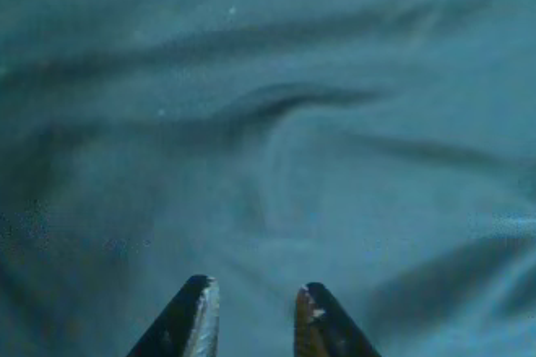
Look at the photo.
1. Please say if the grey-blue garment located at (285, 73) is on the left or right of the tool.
right
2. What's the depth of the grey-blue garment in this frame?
9.0 in
